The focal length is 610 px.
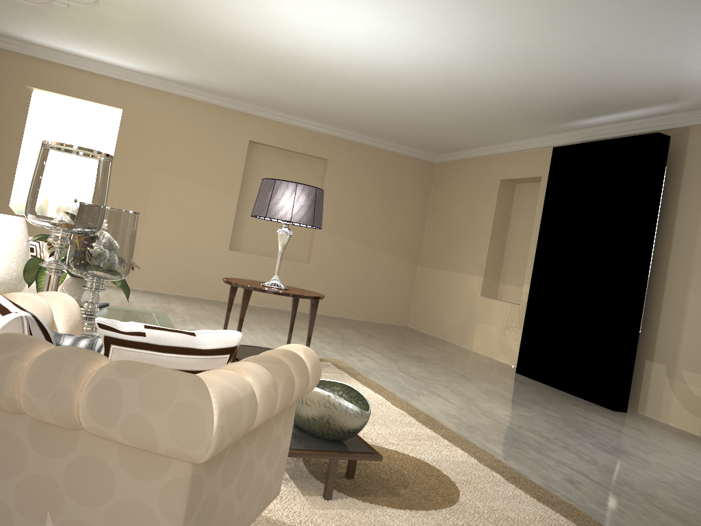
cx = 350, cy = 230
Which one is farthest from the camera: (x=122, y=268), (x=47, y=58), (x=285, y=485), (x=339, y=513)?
(x=47, y=58)

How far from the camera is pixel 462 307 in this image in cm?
707

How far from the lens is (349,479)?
2.16 metres

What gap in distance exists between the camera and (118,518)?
1.00m

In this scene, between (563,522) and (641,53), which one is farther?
(641,53)

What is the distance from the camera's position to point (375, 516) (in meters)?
1.88

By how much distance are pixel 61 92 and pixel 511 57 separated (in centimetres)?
476

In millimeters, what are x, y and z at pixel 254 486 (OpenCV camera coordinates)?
(-208, 552, 1308)

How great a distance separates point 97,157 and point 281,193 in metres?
1.79

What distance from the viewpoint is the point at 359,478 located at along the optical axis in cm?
219

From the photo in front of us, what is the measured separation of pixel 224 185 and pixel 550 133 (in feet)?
12.1

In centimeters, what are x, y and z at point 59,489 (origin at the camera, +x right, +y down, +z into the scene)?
(-49, 44, 103)

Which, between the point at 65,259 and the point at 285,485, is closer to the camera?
the point at 285,485

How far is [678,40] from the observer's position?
3529 mm

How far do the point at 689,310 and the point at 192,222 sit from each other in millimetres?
5071

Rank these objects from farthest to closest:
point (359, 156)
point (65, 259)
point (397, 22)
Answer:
1. point (359, 156)
2. point (397, 22)
3. point (65, 259)

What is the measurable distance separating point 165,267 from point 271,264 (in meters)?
1.24

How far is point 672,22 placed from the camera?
3.33 meters

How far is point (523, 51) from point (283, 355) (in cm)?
339

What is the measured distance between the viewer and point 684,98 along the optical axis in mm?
4437

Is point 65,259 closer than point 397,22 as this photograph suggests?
Yes

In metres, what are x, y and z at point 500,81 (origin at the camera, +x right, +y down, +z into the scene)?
(1.18, -1.18, 4.80)

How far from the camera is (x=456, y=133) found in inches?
270
